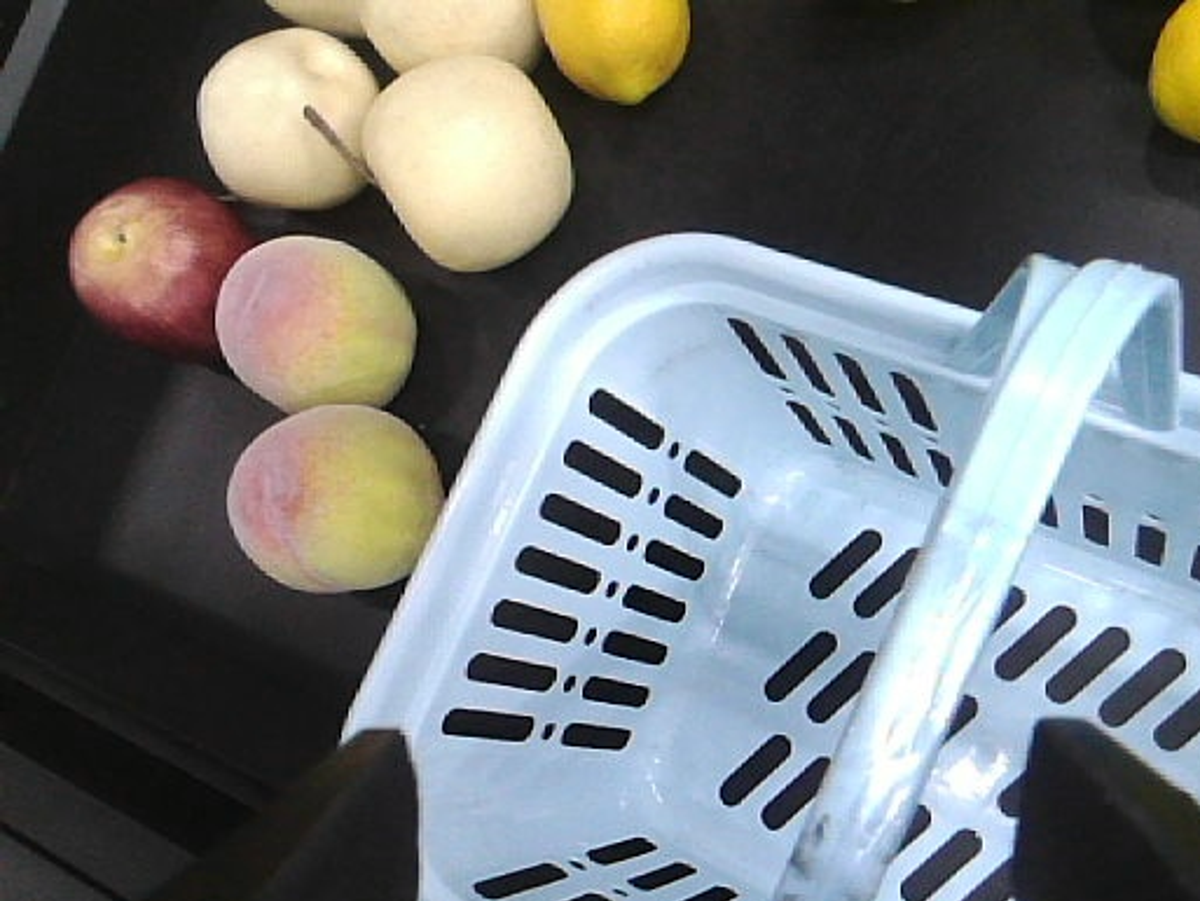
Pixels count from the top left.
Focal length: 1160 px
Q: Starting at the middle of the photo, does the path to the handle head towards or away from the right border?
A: towards
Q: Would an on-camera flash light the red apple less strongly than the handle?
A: yes
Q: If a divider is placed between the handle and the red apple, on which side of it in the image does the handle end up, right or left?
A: right
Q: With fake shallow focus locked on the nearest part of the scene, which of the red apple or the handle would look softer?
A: the red apple
